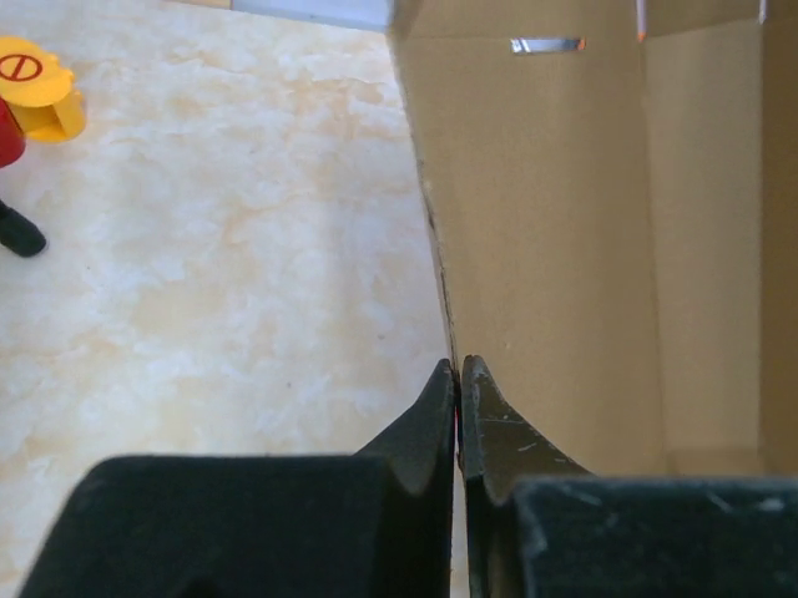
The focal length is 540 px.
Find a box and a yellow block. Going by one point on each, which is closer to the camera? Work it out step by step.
Box: at (701, 186), depth ≈ 28.1 cm
Yellow block: at (23, 71), depth ≈ 32.7 cm
Comparison: 28.1 < 32.7
Answer: box
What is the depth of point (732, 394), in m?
0.314
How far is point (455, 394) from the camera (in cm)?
11.7
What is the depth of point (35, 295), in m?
0.297
